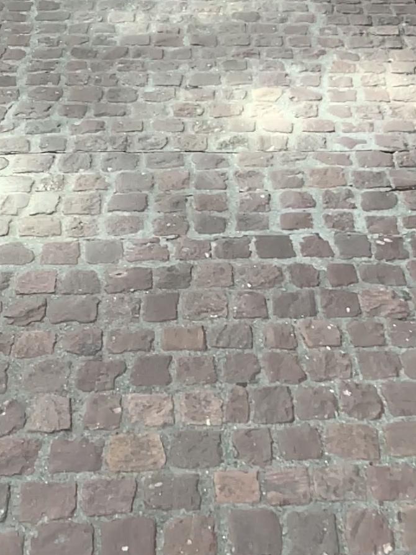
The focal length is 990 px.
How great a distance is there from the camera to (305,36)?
3.44m

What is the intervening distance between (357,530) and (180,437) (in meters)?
0.39

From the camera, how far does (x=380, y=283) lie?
91.2 inches

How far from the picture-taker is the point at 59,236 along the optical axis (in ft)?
8.09

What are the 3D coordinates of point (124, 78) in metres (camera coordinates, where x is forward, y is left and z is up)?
(3.16, 0.27, 0.63)

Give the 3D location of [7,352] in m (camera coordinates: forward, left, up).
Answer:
(2.13, 0.42, -0.16)

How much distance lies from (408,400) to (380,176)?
0.87 metres

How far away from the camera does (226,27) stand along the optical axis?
350 centimetres

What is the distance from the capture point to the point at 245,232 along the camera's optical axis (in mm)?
2476

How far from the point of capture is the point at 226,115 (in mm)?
2962

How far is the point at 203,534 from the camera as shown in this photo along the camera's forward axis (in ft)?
5.72

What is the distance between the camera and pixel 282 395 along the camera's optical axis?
2.02 meters

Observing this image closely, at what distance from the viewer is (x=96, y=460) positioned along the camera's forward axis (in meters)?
1.89

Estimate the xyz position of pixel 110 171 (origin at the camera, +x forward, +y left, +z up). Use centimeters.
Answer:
(271, 26, 29)
